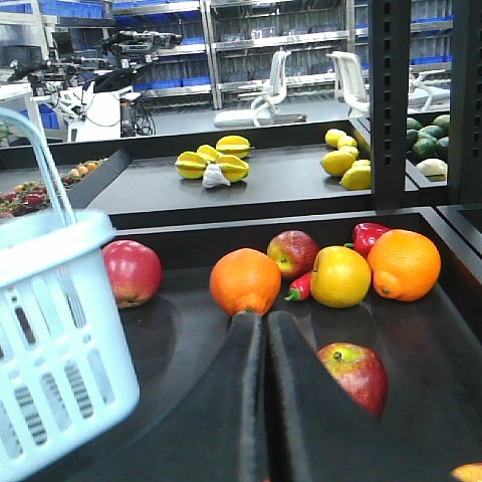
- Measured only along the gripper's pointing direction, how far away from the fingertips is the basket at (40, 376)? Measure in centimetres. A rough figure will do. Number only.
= 18
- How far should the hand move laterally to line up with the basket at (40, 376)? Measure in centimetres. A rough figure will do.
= left 15
